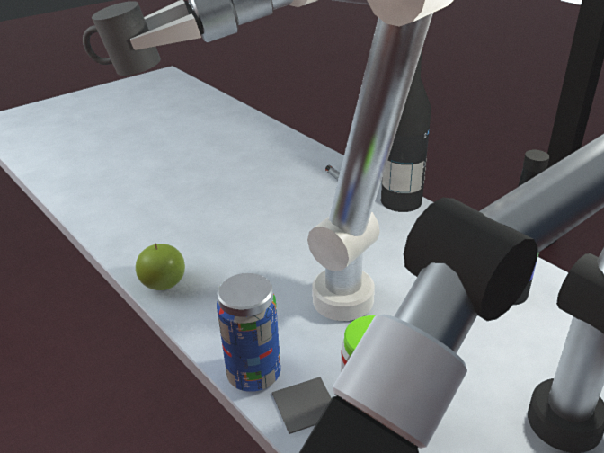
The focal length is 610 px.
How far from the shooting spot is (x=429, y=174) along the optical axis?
2655 mm

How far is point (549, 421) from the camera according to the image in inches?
26.20

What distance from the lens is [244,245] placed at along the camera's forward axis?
1014 millimetres

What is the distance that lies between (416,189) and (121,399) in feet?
3.572

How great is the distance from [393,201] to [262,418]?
1.600 ft

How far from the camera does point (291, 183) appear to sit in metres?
1.173

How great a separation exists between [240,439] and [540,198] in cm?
131.9

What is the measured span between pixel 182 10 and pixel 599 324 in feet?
2.438

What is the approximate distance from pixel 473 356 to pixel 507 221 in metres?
0.419

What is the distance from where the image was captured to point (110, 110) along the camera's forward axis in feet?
4.839

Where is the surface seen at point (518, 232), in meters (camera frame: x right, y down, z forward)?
(0.149, 0.004, 0.412)

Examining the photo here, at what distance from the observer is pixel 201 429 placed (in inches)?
63.42

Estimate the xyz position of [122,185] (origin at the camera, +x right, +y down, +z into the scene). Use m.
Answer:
(-0.341, -0.078, 1.185)

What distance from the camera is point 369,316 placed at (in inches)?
26.67

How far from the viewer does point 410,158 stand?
1019 millimetres

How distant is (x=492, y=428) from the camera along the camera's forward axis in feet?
2.305

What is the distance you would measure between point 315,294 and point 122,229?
0.394 meters

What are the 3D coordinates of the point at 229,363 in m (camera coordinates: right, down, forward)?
(-0.087, 0.165, 0.741)
